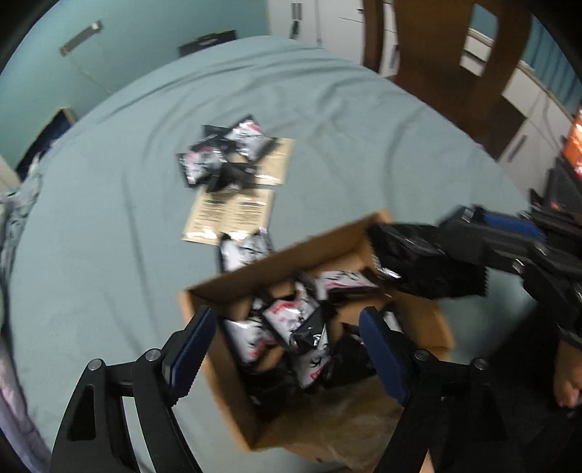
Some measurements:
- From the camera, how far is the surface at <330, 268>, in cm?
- 22.8 cm
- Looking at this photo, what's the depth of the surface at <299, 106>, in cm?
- 34.5 cm
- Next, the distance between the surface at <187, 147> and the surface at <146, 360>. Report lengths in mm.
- 337 mm
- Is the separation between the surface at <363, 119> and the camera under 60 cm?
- Yes
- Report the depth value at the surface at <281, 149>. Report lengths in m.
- 0.296 m
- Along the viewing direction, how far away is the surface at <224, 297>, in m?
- 0.195 m
